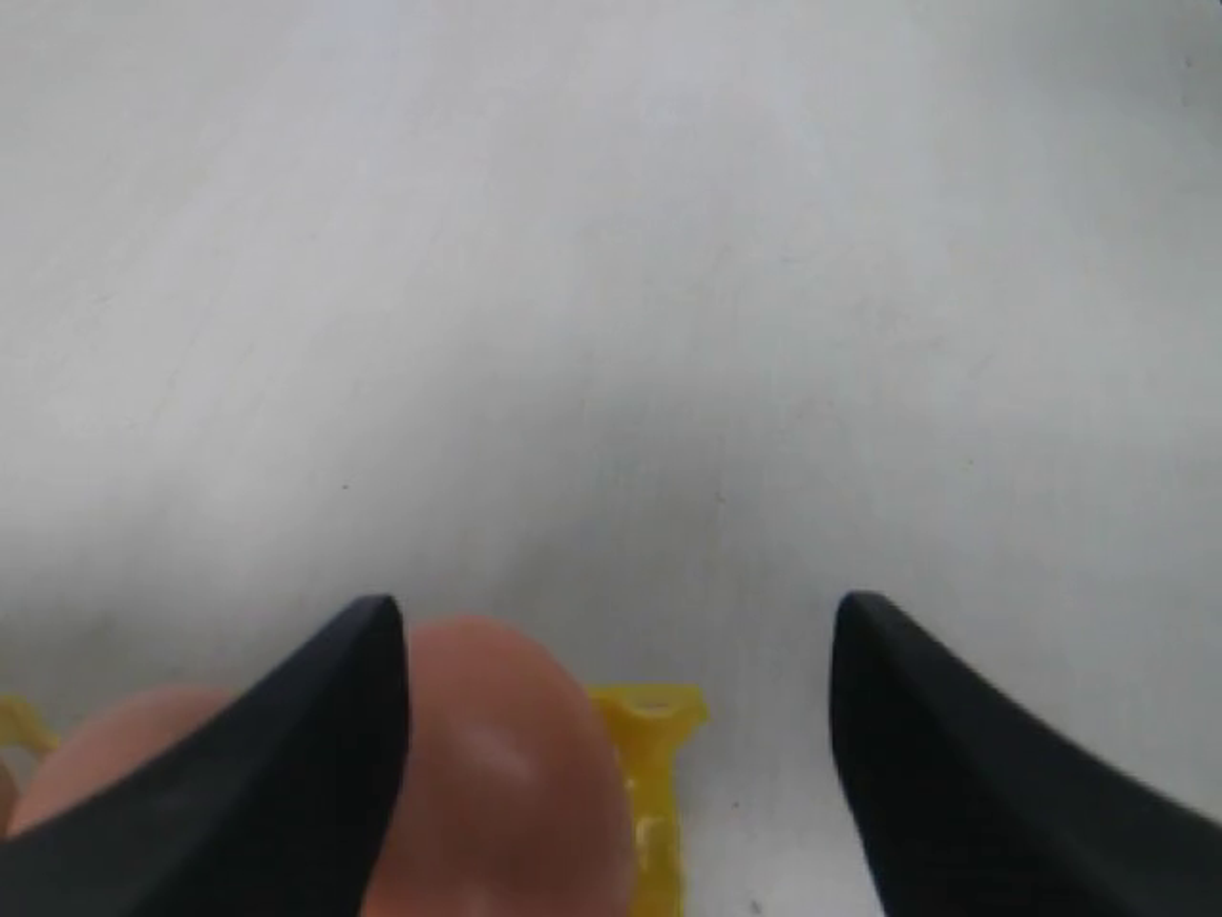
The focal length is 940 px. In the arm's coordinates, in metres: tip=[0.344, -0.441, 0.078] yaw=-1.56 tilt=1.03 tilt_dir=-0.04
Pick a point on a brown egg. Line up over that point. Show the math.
Brown egg: pixel (510, 826)
Where the gripper would land: (598, 761)
Gap right in the picture ≈ -0.013 m
Gap up in the picture ≈ -0.010 m
Picture right, in the arm's axes = (cos(yaw), sin(yaw)) = (cos(-1.56), sin(-1.56)) = (0.011, -1.000)
Picture up, in the arm's axes = (-sin(yaw), cos(yaw)) = (1.000, 0.011)
Move = gap right * picture right + gap up * picture up = -0.013 * (0.011, -1.000) + (-0.010) * (1.000, 0.011) = (-0.010, 0.013) m
Goal = tip + move = (0.344, -0.441) + (-0.010, 0.013) = (0.334, -0.428) m
Distance to move = sqrt((-0.010)^2 + 0.013^2) = 0.016 m
Lined up to begin with (within 0.02 m)? 0.016 < 0.02, so yes
